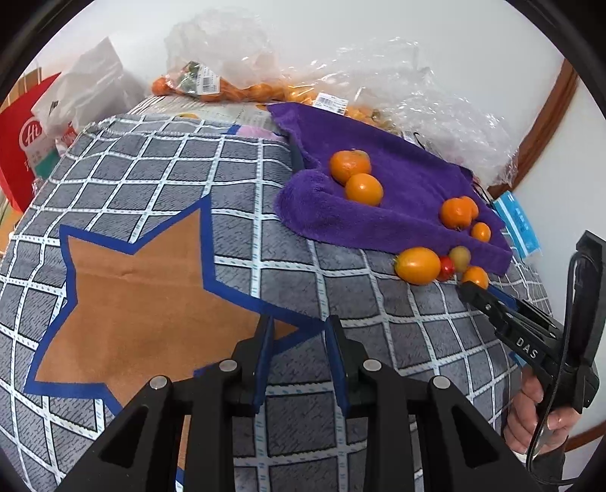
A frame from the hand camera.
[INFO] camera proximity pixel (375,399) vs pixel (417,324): pixel (375,399)
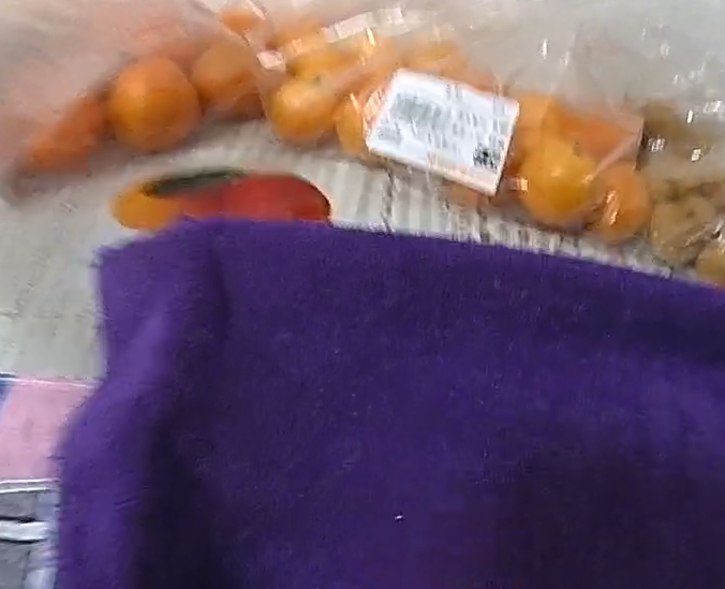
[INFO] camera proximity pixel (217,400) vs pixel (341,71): pixel (217,400)
